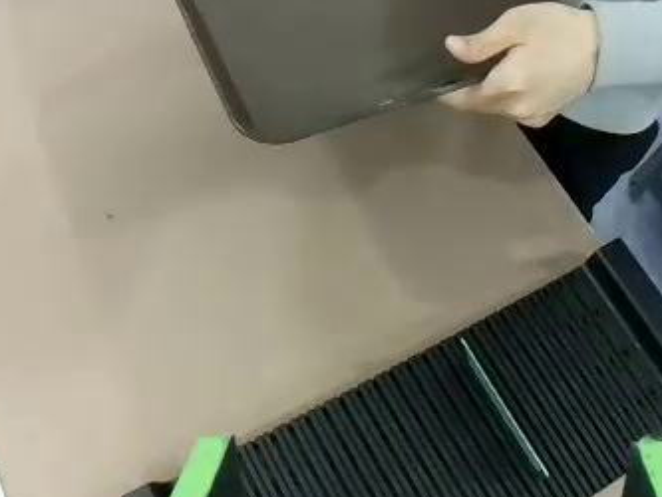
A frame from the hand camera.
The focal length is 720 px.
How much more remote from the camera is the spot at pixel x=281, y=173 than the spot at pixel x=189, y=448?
0.113 meters
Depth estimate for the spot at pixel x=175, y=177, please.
0.693 meters
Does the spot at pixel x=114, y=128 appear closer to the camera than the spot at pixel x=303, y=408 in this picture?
no
